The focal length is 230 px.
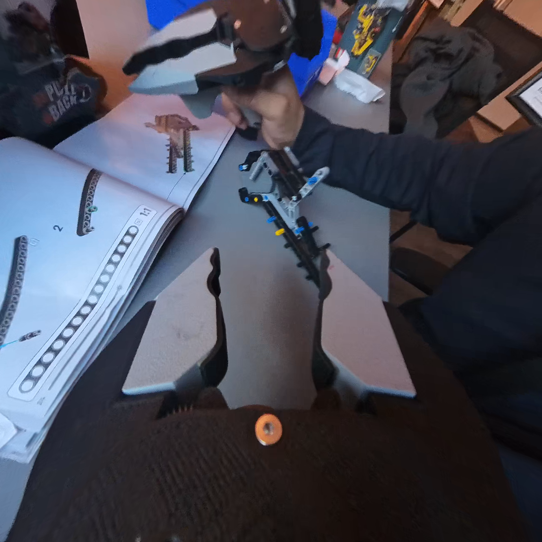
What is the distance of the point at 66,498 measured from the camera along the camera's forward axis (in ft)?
0.142

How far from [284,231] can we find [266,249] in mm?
27

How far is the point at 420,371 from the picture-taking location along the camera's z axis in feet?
0.216

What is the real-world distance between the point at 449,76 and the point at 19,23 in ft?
4.071

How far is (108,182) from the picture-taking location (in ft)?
0.605

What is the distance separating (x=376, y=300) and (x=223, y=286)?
0.145 meters

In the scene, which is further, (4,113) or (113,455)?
(4,113)

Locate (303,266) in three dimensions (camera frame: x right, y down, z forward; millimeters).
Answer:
(34, -4, 245)

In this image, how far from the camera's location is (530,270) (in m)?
0.209

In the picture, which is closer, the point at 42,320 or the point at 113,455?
the point at 113,455

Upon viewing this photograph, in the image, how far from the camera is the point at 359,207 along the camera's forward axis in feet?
1.120

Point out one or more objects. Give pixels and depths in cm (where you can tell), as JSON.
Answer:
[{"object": "white bag", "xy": [358, 85], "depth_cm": 55.4}, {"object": "booklet", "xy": [73, 264], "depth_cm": 15.9}, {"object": "partly built lego assembly", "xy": [281, 199]}, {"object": "grey table", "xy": [234, 234], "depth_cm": 24.0}, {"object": "blue bin", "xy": [310, 67]}, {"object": "yellow model", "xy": [363, 38], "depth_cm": 59.7}]

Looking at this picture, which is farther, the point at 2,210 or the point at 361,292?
the point at 2,210

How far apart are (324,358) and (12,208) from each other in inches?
8.88

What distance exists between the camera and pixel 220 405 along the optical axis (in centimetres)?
5.8

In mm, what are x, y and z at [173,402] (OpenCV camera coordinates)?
(-27, 36, 62)

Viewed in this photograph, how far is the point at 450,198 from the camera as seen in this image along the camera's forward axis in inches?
12.27

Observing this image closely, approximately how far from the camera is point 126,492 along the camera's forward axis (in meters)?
0.041
